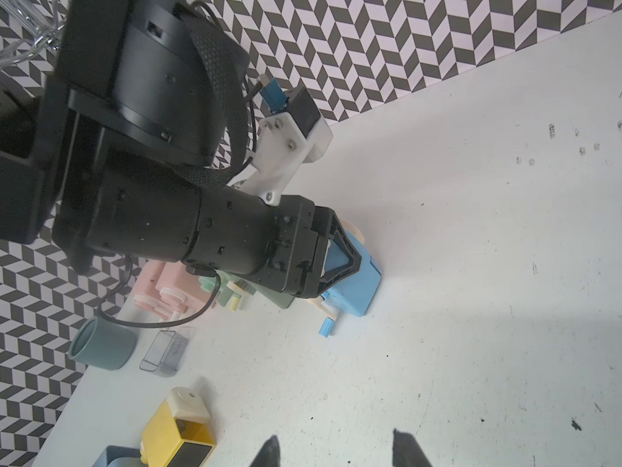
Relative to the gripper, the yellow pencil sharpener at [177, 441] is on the left.
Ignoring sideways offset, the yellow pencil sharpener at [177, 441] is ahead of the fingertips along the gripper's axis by 0.132 m.
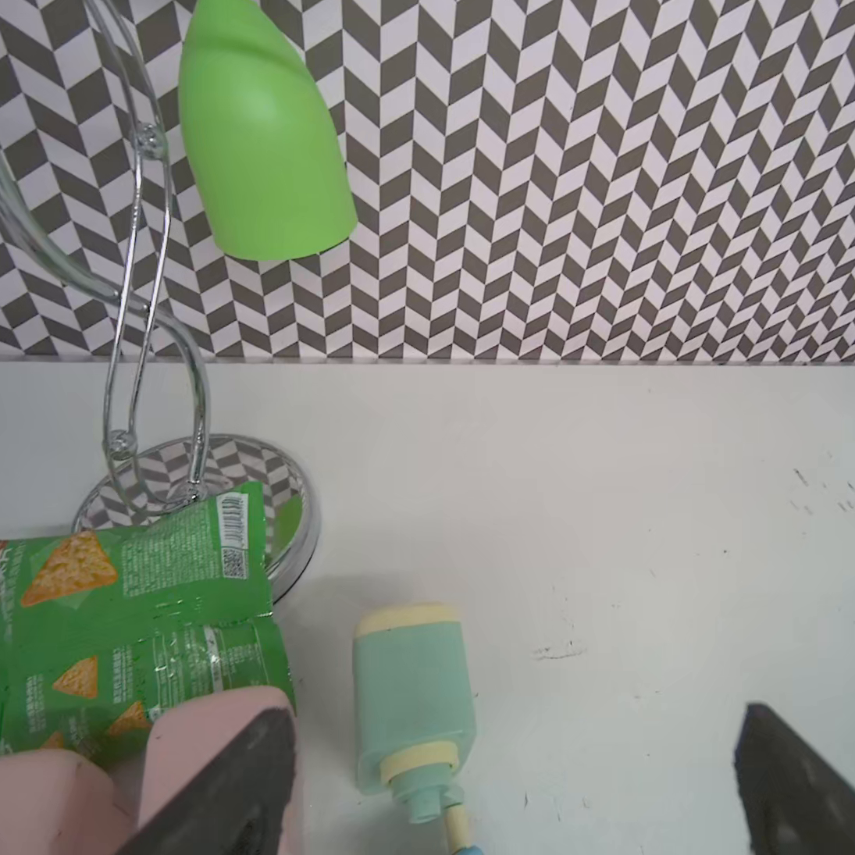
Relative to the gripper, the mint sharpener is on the left.
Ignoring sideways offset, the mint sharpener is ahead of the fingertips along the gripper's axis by 0.101 m.
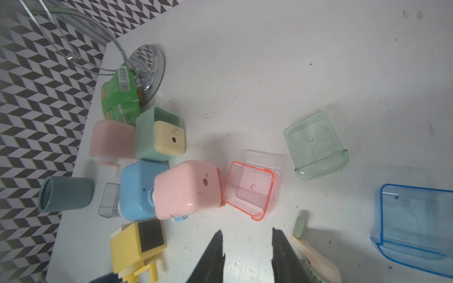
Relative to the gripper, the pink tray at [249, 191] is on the right.
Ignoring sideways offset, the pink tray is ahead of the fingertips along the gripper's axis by 0.105 m.
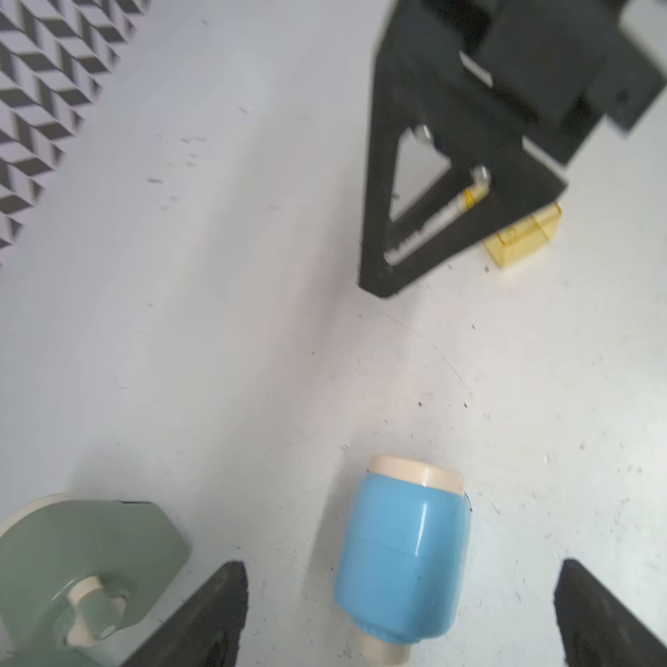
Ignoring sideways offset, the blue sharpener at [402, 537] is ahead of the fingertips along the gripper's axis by 0.045 m.
